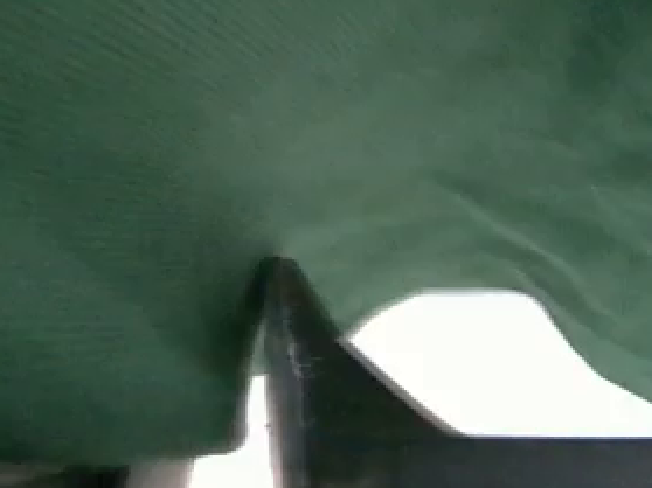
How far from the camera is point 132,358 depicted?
9.3cm

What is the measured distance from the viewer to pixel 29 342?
80mm

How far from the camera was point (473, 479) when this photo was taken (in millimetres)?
42

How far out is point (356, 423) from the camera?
86 mm

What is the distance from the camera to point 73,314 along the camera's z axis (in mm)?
84

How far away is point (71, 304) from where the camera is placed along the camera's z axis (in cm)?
8.4

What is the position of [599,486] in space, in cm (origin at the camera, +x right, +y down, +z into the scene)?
(1.0, 0.9, 3.5)

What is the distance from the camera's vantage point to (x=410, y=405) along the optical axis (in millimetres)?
92

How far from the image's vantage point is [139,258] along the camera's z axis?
0.303 feet

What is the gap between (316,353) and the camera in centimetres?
10.4
